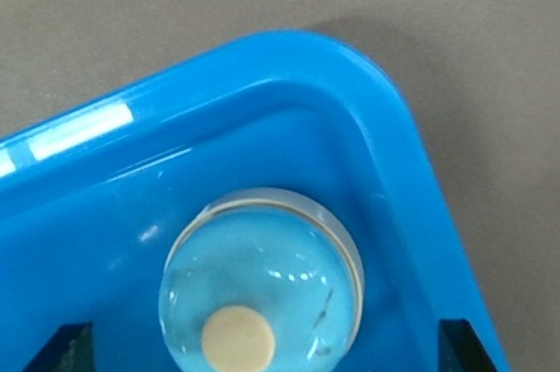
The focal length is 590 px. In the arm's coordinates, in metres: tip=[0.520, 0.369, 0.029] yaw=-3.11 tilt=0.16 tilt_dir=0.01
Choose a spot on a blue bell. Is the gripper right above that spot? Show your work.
Blue bell: at (261, 297)
Spot straight below the gripper: (266, 331)
Error right in the picture ~ 0.002 m
Error up in the picture ~ 0.015 m
Picture right, in the arm's axes = (cos(yaw), sin(yaw)) = (cos(-3.11), sin(-3.11)) = (-1.000, -0.032)
Picture up, in the arm's axes = (-sin(yaw), cos(yaw)) = (0.032, -1.000)
Move = error right * picture right + error up * picture up = 0.002 * (-1.000, -0.032) + 0.015 * (0.032, -1.000) = (-0.002, -0.015) m
New position = tip + move = (0.520, 0.369) + (-0.002, -0.015) = (0.518, 0.354) m
Distance to move = sqrt((-0.002)**2 + (-0.015)**2) = 0.015 m
Lined up (within 0.02 m)? 0.015 < 0.02, so yes
